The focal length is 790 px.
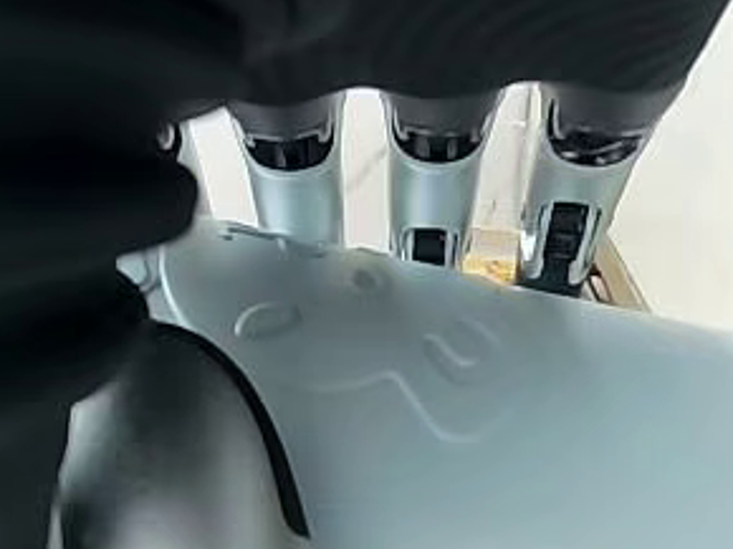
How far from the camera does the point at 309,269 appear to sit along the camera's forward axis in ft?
0.342

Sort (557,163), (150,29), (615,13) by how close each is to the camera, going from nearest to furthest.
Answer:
(150,29), (615,13), (557,163)

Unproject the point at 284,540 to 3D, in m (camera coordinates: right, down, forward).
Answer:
(-0.008, 0.026, 0.074)

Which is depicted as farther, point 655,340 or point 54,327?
point 655,340

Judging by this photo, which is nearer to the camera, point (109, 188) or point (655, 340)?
point (109, 188)

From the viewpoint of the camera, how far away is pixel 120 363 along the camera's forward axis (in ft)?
0.209

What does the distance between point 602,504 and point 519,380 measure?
0.67 inches

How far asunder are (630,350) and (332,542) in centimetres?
4.3

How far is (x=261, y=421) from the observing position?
3.20 inches

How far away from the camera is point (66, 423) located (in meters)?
0.063

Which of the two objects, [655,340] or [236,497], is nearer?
[236,497]

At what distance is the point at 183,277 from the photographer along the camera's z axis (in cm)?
10.5

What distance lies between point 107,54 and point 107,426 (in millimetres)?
37

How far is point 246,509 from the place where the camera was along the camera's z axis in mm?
73

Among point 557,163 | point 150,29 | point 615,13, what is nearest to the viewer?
point 150,29

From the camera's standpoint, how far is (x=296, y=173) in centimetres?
14.3

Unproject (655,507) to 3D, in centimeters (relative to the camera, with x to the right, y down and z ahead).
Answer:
(3.3, 2.6, 8.7)

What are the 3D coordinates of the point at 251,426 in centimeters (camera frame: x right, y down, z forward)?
(-1.2, 1.5, 7.9)

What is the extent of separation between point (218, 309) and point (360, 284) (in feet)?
0.059

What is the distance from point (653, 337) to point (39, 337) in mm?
74

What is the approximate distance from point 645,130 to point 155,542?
0.086 metres

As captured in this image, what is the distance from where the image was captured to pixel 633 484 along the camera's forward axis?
8.8 cm

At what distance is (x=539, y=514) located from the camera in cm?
8.6
